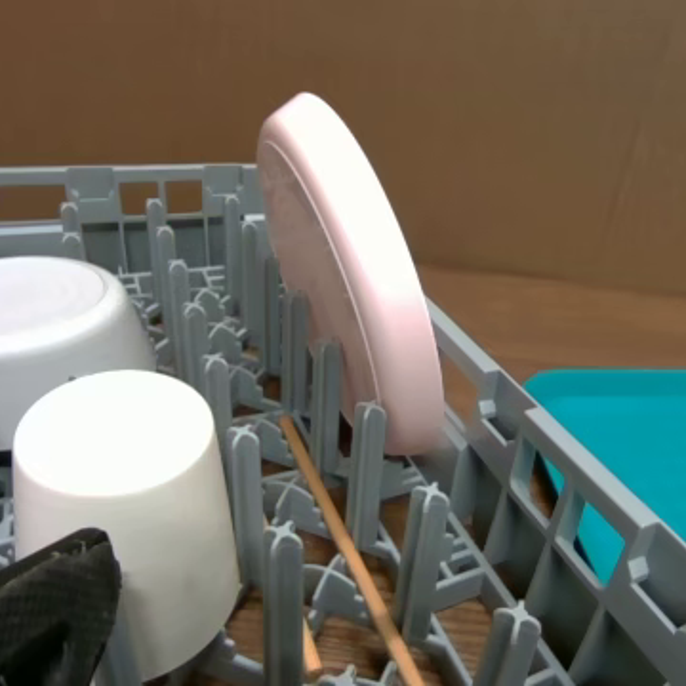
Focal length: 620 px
Should the hand be moved left or right to match up with the white cup seen at (117, 454)? Left
How much farther forward along the gripper's axis is the white cup seen at (117, 454) than the fingertips? 6.8 centimeters
